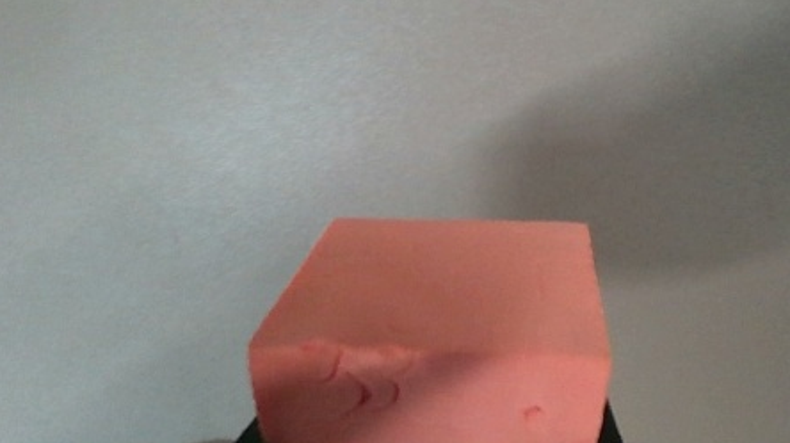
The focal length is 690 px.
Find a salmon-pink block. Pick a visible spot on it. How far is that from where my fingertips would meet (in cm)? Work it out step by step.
Where the fingertips would meet: at (442, 428), depth ≈ 16.4 cm
Salmon-pink block: at (431, 360), depth ≈ 11.6 cm
Ahead = object depth - fingertip depth = 11.6 - 16.4 = -4.8 cm
Right of the fingertips ≈ 0.1 cm
Down from the fingertips ≈ -3.0 cm
Distance = √(ahead² + right² + down²) = √((-4.8)² + 0.1² + (-3.0)²) = 5.7 cm
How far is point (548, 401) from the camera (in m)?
0.12
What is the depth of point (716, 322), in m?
0.24
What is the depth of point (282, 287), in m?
0.26
